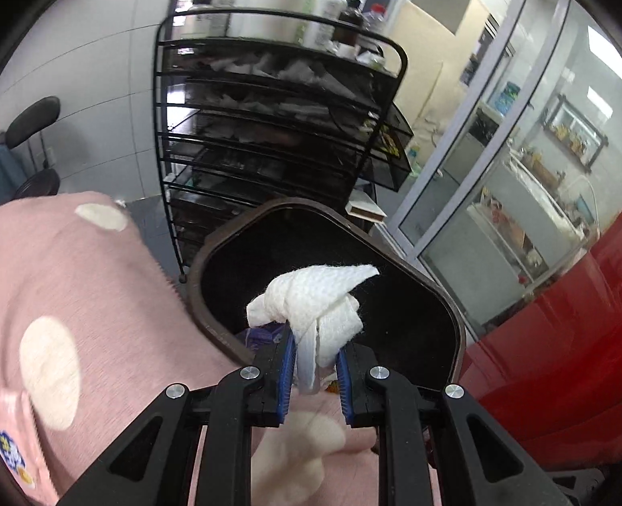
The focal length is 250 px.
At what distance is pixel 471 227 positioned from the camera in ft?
3.045

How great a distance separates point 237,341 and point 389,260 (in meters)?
0.205

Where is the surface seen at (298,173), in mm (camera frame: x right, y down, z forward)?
(-28, -179, 536)

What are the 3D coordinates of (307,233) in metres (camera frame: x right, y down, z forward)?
(-0.005, -0.026, 0.339)

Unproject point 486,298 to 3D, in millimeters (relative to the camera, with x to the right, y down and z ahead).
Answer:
(811, 203, 913)

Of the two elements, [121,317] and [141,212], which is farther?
[141,212]

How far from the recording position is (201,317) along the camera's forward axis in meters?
0.185

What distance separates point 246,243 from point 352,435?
0.230 m

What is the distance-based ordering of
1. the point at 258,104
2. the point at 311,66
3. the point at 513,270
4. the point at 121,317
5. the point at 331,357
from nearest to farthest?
1. the point at 331,357
2. the point at 121,317
3. the point at 311,66
4. the point at 258,104
5. the point at 513,270

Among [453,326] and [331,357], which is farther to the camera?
[453,326]

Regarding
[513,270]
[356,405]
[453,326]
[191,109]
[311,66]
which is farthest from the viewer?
[513,270]

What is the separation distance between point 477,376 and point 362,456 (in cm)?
96.9

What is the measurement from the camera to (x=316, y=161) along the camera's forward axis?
1.632 feet

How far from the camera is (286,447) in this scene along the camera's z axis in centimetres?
9.2

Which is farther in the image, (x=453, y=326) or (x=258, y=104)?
(x=258, y=104)

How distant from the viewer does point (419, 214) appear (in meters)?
1.153

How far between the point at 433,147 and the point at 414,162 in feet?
0.802

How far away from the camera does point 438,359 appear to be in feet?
0.836

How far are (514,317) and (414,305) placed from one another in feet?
2.309

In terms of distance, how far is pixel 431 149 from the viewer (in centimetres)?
189.5

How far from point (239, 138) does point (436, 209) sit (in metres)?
0.957

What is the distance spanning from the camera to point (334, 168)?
49.9 centimetres

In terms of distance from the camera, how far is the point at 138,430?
40 mm
